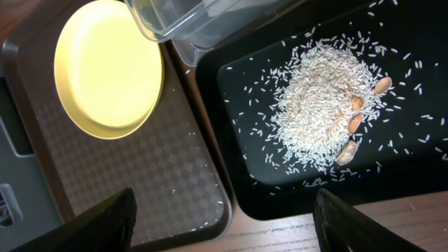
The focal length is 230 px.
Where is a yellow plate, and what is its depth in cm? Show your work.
Position in the image: (109, 63)
Edge pixels: (67, 23), (145, 120)
Size in pixels = √((145 - 67)² + (120 - 23)²) = 124 px
Real size ≈ 17.9 cm
Depth = focal length · real size / size in pixels = 230 · 17.9 / 124 = 33.2 cm
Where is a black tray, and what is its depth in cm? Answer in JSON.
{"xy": [413, 32], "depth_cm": 20.9}
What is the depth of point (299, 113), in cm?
24.8
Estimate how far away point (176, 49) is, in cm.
28.0
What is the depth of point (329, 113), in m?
0.238
